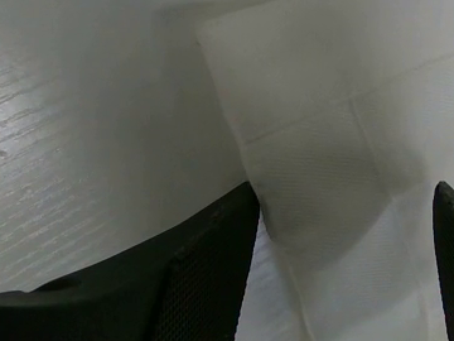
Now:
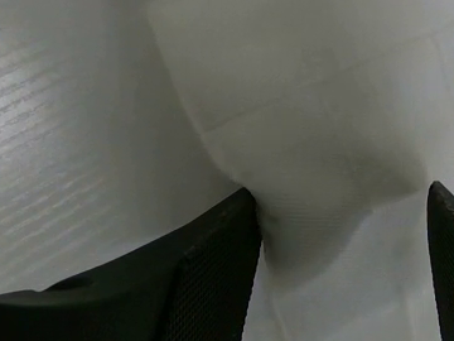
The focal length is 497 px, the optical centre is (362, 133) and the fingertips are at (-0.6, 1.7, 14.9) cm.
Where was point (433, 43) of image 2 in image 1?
out of view
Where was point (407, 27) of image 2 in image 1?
[434, 46]
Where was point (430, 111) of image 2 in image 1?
[450, 130]
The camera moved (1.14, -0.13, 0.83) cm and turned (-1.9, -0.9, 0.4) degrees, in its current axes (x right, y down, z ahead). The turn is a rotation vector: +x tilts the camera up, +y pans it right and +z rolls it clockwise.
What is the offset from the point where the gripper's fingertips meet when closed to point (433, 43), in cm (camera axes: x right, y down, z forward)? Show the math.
In image 1: out of view, so can't triangulate
Depth by eye ≈ 15.0 cm
Right of the camera = (x - centre x) * depth / focal length = (433 - 362) * 15.0 / 497 = 2.1 cm
Down from the camera = (y - centre y) * depth / focal length = (43 - 133) * 15.0 / 497 = -2.7 cm
From the fingertips = (right, down, depth) - fingertips = (2.1, -2.7, 15.0) - (-0.6, 1.7, 14.9) = (2.7, -4.4, 0.1) cm
Between the fingers? no
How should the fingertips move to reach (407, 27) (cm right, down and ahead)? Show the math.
In image 1: (434, 46)
Lens distortion: small
With the camera's turn undone = (434, 46) rotated by (1.9, 0.9, -0.4) degrees = (442, 28)
Shift in x = 442 - 407 = 35 px
Pixels from centre = 442 - 362 = 80 px
Depth = (focal length * move right - pixels from centre * move ahead) / shift = (497 * 1.14 - 80 * 0.83) / 35 = (566.58 - 66.4) / 35 = 500.18 / 35 = 14.3 cm
Right of the camera = (x - centre x) * depth / focal length = (407 - 362) * 14.3 / 497 = 1.3 cm
Down from the camera = (y - centre y) * depth / focal length = (27 - 133) * 14.3 / 497 = -3.0 cm
From the fingertips = (right, down, depth) - fingertips = (1.3, -3.0, 14.3) - (-0.6, 1.7, 14.9) = (1.9, -4.7, -0.6) cm
Between the fingers? no
